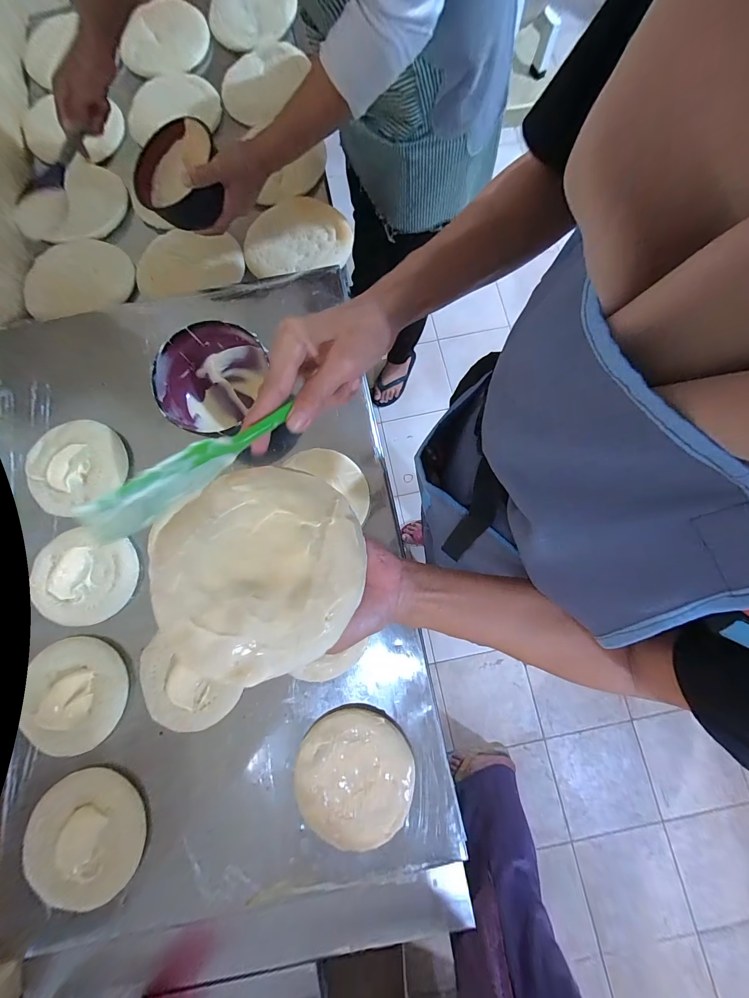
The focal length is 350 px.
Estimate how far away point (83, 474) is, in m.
0.531
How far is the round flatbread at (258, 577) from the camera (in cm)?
24.2
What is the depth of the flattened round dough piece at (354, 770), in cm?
44.6
